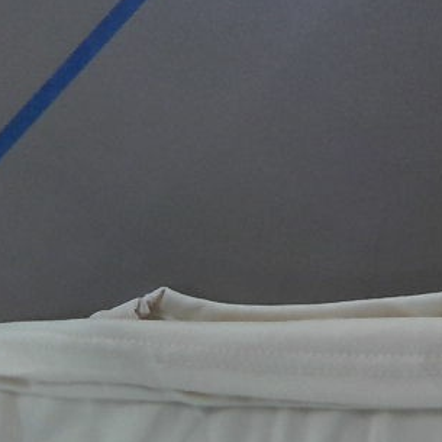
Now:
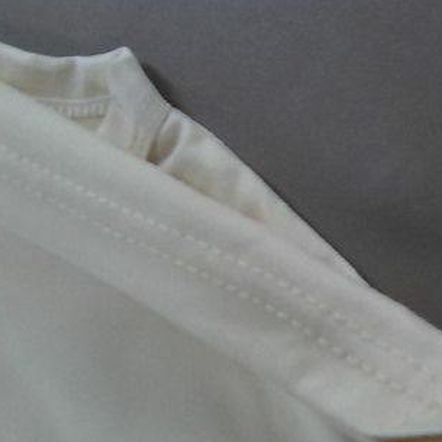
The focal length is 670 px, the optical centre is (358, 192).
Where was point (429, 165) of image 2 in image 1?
out of view
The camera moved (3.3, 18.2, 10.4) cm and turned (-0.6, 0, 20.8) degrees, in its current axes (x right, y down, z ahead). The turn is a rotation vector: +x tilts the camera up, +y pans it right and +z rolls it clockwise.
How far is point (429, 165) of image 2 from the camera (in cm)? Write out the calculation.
In image 1: out of view, so can't triangulate
Estimated depth ~ 15.5 cm
